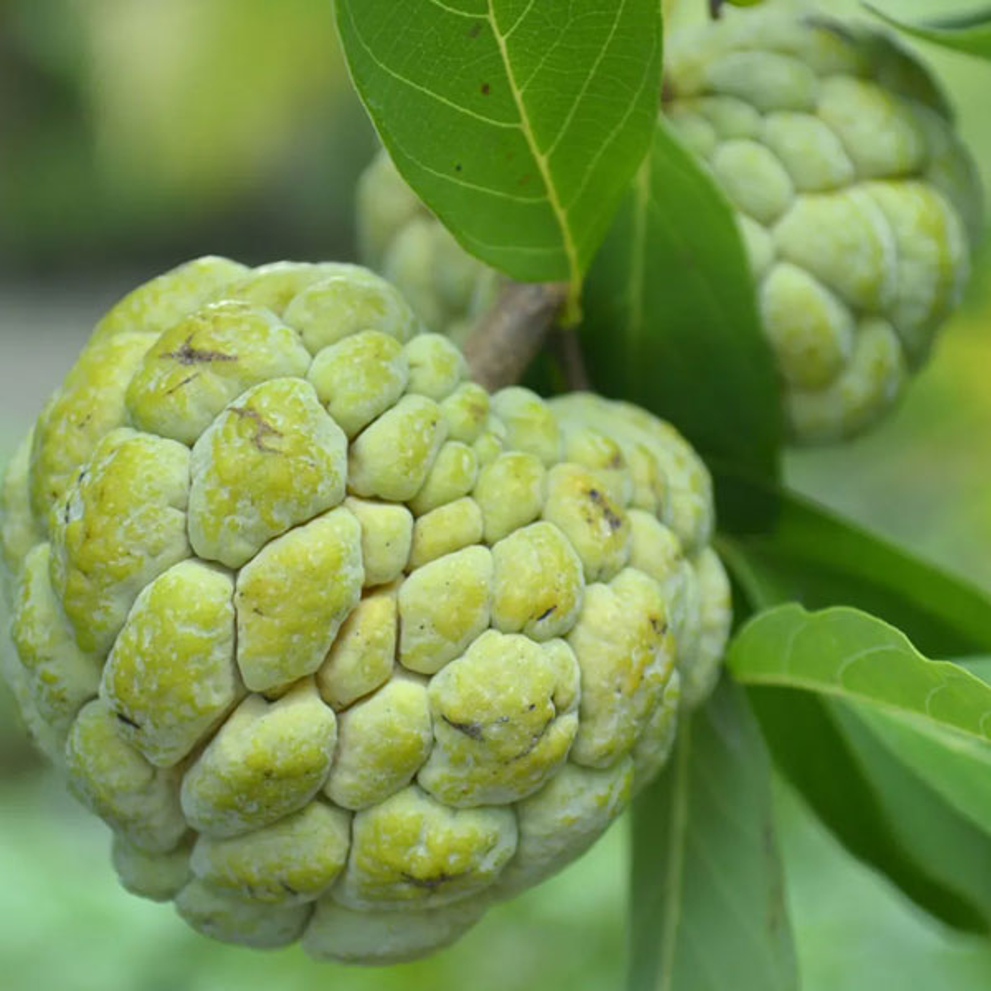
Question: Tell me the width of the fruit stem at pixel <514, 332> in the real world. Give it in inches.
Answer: 0.3

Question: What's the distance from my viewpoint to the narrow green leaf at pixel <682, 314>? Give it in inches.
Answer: 12.0

